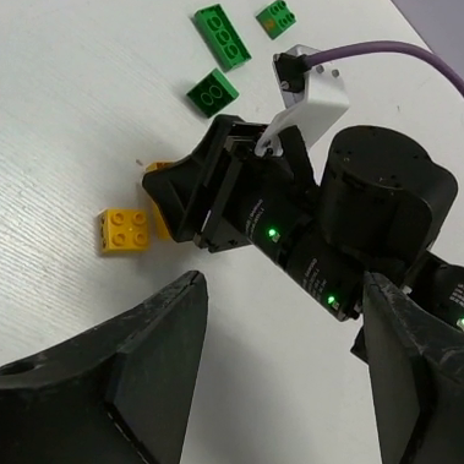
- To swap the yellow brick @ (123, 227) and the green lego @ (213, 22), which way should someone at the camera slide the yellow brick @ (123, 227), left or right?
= right
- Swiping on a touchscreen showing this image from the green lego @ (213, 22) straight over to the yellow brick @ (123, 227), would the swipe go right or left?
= left
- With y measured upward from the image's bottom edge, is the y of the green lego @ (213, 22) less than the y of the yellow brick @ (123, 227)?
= no
